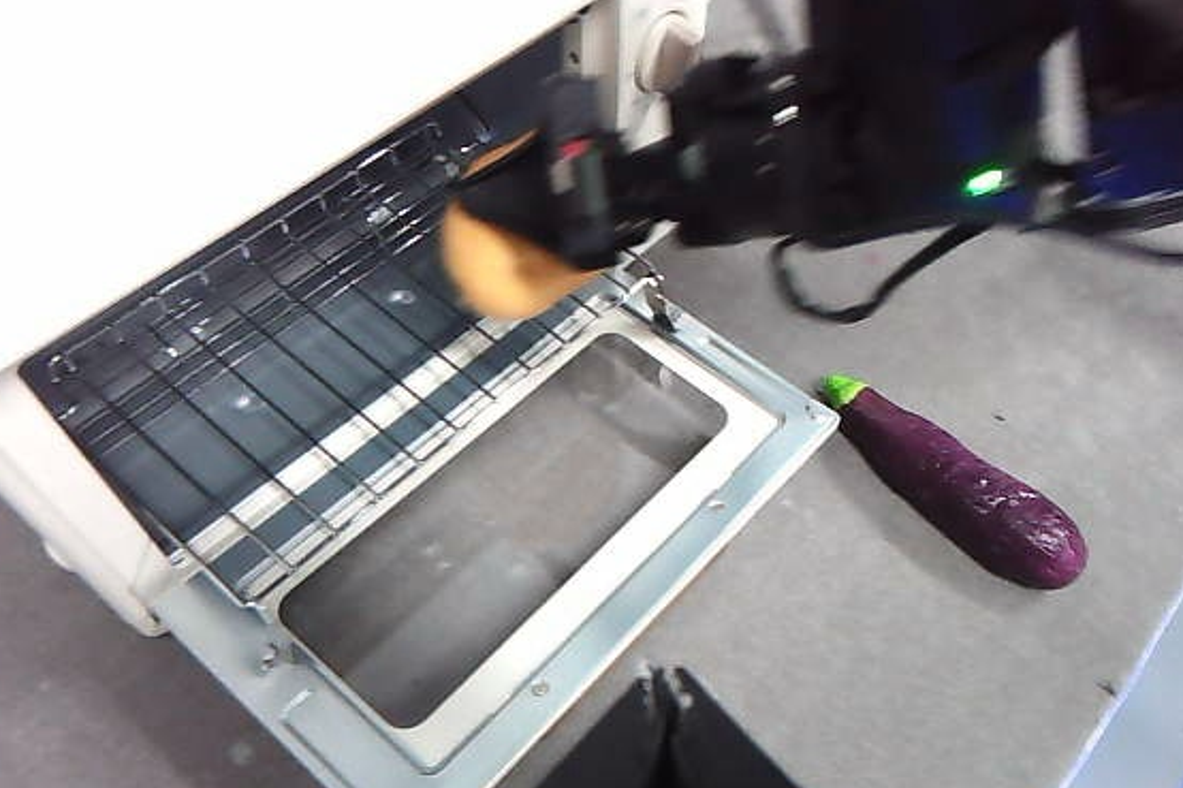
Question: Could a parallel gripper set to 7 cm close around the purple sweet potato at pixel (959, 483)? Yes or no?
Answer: yes

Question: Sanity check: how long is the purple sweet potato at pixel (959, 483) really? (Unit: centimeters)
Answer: 14.7 cm

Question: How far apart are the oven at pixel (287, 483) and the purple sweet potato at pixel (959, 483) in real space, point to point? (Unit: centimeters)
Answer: 32.7 cm

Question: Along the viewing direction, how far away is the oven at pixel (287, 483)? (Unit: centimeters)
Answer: 45.3 cm

